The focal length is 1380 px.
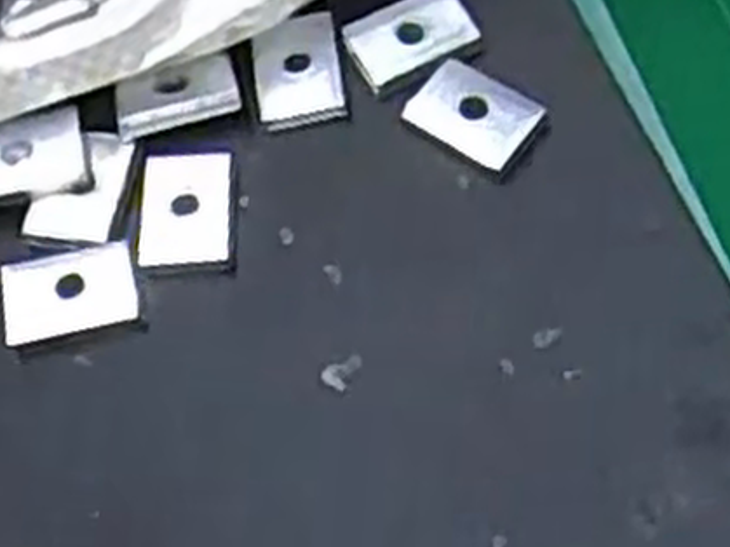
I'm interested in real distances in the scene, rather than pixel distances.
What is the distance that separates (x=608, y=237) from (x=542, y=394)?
0.04 meters

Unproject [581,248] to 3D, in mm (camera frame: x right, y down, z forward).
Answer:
(46, -5, 294)

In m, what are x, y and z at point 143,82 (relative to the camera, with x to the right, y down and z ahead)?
(-0.050, -0.044, 0.320)

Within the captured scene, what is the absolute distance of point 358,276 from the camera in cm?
29.7

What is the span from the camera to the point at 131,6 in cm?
30.8

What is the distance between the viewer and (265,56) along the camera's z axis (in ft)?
1.06

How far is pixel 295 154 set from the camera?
1.045 ft

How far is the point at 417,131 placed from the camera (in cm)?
31.4

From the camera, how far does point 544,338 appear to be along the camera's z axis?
28.6cm

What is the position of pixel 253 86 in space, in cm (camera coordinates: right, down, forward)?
(-2.6, -4.4, 32.4)

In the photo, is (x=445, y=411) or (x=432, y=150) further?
(x=432, y=150)

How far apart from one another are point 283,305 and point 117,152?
55 millimetres

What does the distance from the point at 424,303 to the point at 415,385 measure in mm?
18

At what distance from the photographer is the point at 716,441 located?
26.9 centimetres

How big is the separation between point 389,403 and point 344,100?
7.7 cm

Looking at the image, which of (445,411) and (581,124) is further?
(581,124)

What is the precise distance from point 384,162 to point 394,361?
51mm

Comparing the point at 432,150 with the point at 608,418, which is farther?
the point at 432,150

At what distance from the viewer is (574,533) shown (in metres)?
0.27

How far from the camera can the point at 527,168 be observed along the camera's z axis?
0.31 metres

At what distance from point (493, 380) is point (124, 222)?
0.290ft
